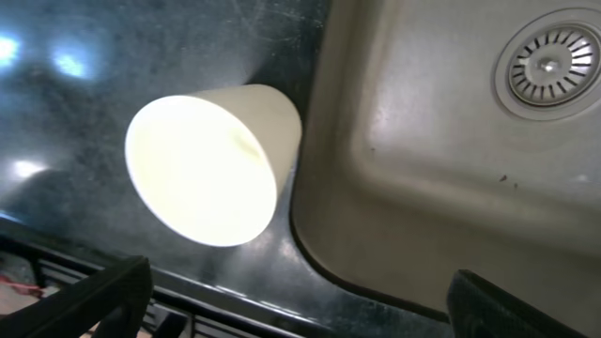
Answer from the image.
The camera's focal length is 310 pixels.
Measured sideways from the fingers, the position of the cream cup near (211, 164) is 4 cm left.
Moving straight along its axis, the tool tip reaches the level of the cream cup near (211, 164) after 5 cm.
To point right at the cream cup near (211, 164), the image-frame shift for the gripper is up.
